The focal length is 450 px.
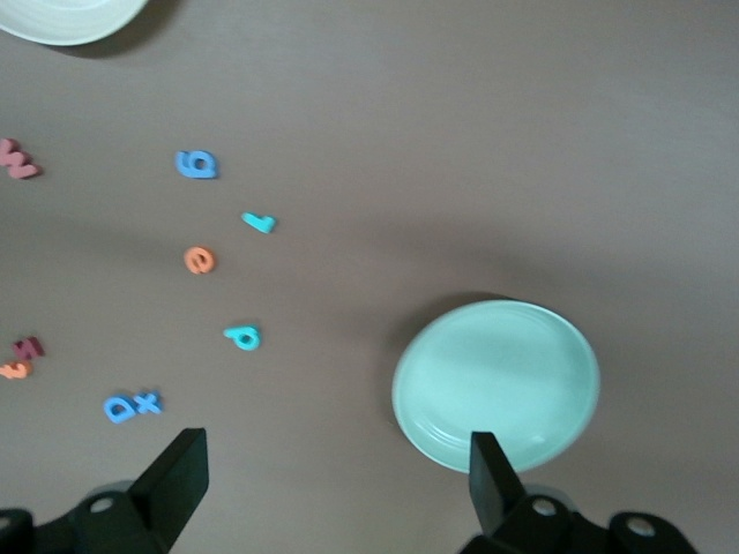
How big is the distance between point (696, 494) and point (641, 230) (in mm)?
322

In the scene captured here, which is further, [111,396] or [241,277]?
[111,396]

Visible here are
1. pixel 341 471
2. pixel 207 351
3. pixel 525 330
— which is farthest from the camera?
pixel 341 471

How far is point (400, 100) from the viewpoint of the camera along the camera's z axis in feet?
1.239

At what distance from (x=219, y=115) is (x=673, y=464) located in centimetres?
58.5

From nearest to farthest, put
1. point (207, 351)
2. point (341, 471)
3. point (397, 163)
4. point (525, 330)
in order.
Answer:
1. point (397, 163)
2. point (525, 330)
3. point (207, 351)
4. point (341, 471)

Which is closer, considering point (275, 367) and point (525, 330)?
point (525, 330)

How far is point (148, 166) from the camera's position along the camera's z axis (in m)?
0.404

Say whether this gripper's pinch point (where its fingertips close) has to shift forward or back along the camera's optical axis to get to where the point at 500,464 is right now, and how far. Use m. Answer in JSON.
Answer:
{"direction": "back", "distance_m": 0.039}

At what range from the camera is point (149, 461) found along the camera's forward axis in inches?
20.24

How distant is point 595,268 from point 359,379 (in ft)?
0.836

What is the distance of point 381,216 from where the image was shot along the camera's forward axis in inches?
16.15

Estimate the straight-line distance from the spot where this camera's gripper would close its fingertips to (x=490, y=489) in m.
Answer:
0.060

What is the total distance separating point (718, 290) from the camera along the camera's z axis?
0.419 metres

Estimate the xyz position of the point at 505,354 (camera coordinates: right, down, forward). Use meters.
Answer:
(0.132, 0.076, 0.444)

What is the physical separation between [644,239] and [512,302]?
137 millimetres

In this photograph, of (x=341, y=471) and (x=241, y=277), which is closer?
(x=241, y=277)

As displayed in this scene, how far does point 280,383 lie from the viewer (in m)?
0.472

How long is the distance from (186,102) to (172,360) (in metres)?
0.259

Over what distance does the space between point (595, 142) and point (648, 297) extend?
159 millimetres

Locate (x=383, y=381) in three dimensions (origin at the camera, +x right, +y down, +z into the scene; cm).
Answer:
(1.2, 10.7, 46.6)

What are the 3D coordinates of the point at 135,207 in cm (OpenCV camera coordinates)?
(-22.2, -6.7, 41.7)

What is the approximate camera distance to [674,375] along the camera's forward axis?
0.450 meters

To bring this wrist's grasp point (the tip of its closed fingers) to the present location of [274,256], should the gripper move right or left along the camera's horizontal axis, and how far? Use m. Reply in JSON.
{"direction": "left", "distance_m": 0.083}

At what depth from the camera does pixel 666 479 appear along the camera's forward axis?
0.490 meters

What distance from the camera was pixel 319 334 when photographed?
0.452 metres

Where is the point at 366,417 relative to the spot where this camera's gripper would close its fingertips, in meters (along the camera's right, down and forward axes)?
(0.005, 0.089, 0.317)
